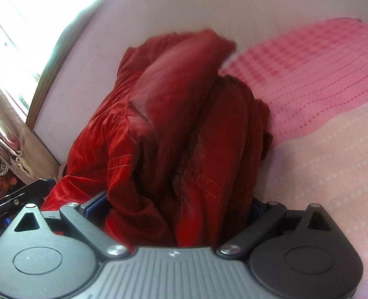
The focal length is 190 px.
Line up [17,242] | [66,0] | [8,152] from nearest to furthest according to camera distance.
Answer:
[17,242] → [66,0] → [8,152]

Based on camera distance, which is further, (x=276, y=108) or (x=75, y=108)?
(x=75, y=108)

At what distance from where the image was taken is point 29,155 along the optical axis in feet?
2.752

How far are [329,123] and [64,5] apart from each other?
2.515ft

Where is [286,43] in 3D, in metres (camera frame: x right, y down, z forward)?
(0.196, -0.197, 0.291)

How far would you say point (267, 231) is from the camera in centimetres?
6.8

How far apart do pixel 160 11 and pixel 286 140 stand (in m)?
0.371

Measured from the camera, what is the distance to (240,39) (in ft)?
1.173

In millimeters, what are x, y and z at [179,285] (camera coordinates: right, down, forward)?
(-1, 36, 42)

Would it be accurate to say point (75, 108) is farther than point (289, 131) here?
Yes

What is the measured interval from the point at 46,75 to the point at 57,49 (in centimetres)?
14.4

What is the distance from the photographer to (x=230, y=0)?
0.988ft

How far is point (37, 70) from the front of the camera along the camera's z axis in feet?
2.223

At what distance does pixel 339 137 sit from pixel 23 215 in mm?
231

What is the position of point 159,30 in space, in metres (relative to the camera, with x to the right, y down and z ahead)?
(-0.051, -0.271, 0.382)

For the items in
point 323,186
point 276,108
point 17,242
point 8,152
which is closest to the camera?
point 17,242

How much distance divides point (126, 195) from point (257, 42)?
0.406 meters

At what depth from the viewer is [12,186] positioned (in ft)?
3.190

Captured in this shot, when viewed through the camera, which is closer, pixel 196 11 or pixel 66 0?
pixel 196 11

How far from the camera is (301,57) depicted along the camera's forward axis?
24.2 cm

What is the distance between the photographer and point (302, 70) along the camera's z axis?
226 mm

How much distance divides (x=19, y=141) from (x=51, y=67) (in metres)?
0.583

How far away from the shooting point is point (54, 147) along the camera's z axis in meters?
0.869
